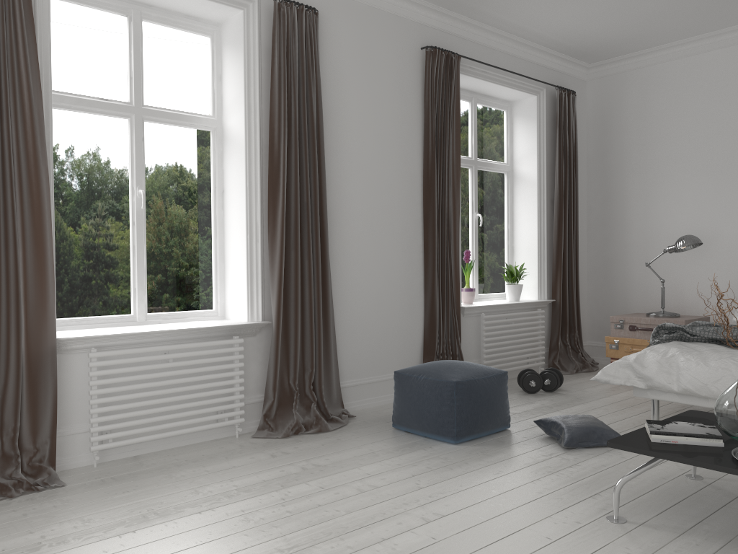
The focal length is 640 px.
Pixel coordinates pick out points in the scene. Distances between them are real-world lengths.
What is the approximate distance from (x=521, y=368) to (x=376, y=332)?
5.57ft

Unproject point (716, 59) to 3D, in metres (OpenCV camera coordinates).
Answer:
(3.06, -1.91, 5.63)

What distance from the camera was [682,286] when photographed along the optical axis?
5.89m

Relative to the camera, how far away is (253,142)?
13.1 ft

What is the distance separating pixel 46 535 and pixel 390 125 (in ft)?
11.2

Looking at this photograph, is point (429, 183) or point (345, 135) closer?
point (345, 135)

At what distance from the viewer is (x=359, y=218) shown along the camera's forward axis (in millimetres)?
4555

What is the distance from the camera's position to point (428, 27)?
197 inches

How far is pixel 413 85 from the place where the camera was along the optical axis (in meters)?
4.91

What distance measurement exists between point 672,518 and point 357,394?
7.81ft

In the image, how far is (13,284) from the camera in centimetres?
297

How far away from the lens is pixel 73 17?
3611mm

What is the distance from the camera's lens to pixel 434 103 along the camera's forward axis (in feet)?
16.2

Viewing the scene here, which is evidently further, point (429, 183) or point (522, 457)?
point (429, 183)

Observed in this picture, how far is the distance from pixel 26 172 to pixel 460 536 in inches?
99.8

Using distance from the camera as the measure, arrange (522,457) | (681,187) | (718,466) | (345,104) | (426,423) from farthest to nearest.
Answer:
(681,187), (345,104), (426,423), (522,457), (718,466)

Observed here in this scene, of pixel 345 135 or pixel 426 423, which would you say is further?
pixel 345 135

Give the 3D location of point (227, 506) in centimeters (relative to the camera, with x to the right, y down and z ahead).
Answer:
(-60, 98, 272)

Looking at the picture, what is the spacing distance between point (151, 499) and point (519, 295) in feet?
13.1

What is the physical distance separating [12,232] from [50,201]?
0.24 m

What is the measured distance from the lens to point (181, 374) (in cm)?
368

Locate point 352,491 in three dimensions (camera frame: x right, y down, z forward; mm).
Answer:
(-77, 971, 2894)

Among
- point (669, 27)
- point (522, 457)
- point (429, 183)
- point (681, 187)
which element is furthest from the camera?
point (681, 187)
